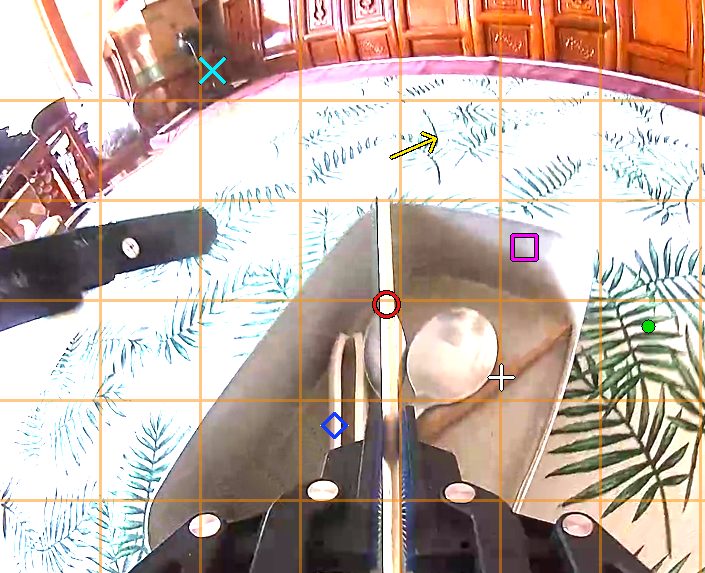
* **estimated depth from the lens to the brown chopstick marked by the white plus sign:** 7 in.
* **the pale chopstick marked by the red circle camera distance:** 6 in.
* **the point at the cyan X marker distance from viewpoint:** 57 in.
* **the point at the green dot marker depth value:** 6 in.
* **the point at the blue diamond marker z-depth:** 7 in.
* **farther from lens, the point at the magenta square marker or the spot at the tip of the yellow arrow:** The spot at the tip of the yellow arrow.
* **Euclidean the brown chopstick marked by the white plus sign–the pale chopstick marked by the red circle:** 3 in.
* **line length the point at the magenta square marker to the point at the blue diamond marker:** 5 in.
